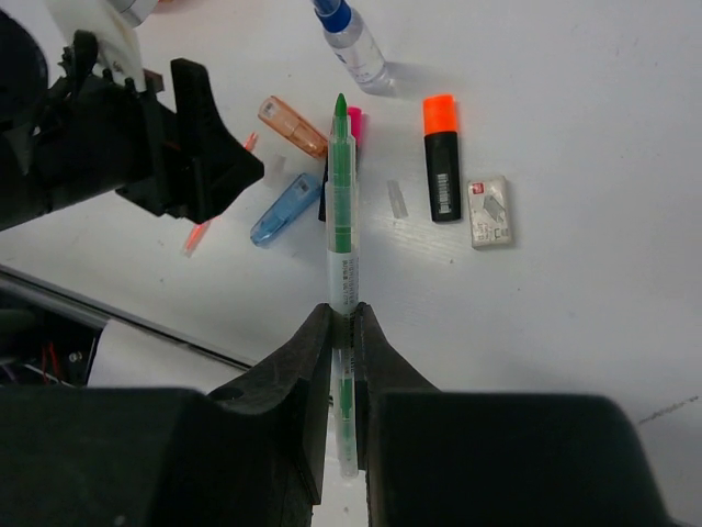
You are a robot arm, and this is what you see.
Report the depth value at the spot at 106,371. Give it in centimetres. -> It's 46.3 centimetres away.
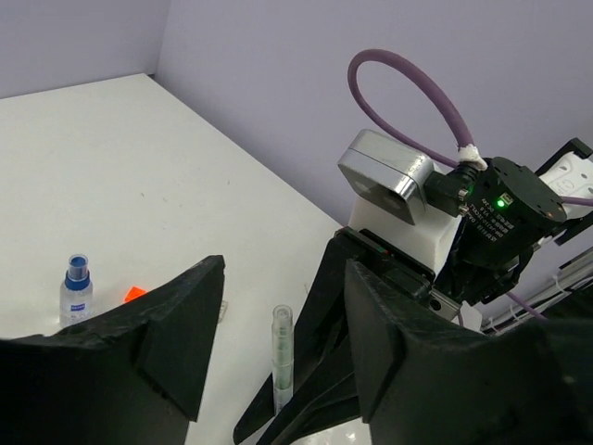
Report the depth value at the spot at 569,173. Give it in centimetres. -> It's 39.2 centimetres away.
